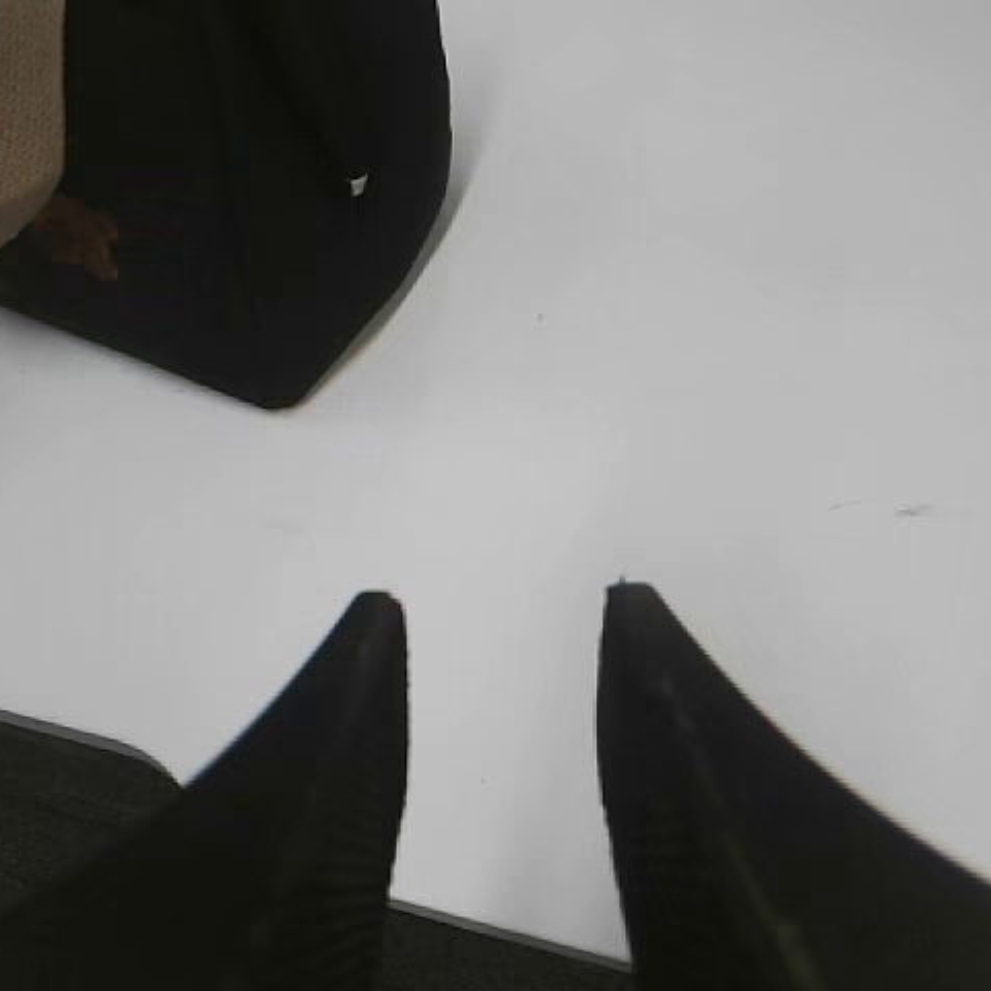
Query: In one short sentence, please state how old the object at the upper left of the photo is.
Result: The age of that object cannot be determined from the photo.
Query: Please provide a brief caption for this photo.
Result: Gripper fingers above a white table
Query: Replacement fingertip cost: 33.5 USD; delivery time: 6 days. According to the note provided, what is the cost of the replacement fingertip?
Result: 33.5 USD
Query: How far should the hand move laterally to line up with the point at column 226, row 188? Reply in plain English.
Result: The TCP must translate sideways to align with the point at column 226, row 188, by 3.5 in left.
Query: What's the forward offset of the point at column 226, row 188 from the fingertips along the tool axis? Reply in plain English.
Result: The fingertips would draw level with the point at column 226, row 188 after a forward move of 9.9 in.
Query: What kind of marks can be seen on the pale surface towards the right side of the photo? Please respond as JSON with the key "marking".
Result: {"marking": "small, faint dark scuffs or scratches"}
